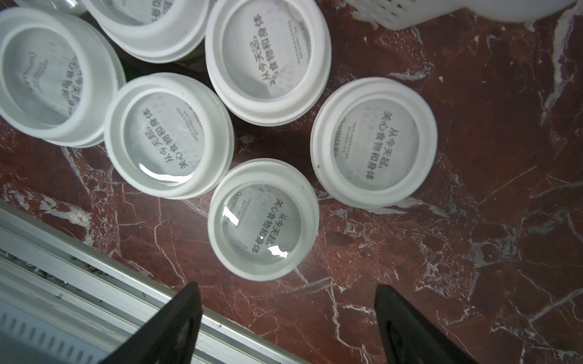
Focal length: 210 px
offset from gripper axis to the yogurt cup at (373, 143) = 0.05m right, 0.05m up.
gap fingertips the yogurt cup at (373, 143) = 0.09m.
